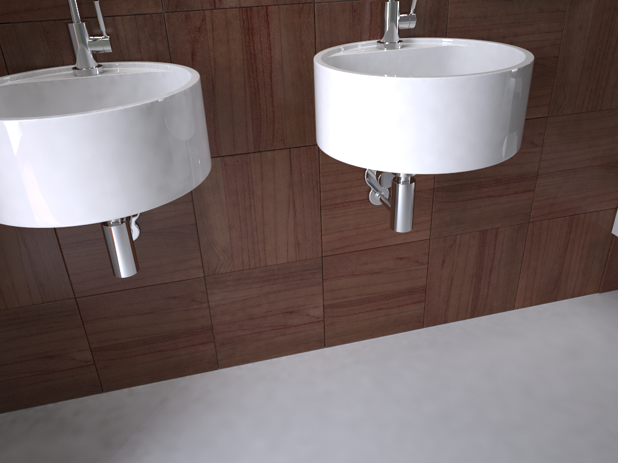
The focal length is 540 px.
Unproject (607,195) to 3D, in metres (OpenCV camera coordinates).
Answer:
(0.89, -0.11, 1.60)

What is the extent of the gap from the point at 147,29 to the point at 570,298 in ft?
4.95

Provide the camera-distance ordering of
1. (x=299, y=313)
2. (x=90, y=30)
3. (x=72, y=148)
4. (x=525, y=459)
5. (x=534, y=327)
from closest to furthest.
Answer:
1. (x=72, y=148)
2. (x=90, y=30)
3. (x=525, y=459)
4. (x=299, y=313)
5. (x=534, y=327)

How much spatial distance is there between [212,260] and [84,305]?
333 millimetres

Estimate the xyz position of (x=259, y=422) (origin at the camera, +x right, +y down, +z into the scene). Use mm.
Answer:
(-125, 486, 1356)

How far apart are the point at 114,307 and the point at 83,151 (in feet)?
2.27

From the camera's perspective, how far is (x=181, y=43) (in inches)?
44.0

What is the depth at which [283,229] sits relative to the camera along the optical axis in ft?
4.52

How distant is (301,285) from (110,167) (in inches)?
30.4

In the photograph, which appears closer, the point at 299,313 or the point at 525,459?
the point at 525,459

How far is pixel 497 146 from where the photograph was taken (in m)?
0.95

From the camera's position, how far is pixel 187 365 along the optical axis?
1495mm

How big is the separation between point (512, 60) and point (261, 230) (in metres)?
0.69

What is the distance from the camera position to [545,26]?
1305mm

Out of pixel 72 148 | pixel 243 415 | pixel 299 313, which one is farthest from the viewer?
pixel 299 313

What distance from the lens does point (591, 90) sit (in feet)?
4.66

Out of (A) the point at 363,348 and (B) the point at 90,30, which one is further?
(A) the point at 363,348

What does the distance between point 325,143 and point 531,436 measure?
871 millimetres

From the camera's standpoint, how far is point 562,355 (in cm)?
153

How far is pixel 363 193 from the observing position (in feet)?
4.55

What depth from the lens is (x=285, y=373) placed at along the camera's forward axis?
4.95 feet

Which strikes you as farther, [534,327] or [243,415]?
[534,327]

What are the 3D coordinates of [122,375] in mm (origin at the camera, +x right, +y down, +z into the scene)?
(-509, 394, 1457)
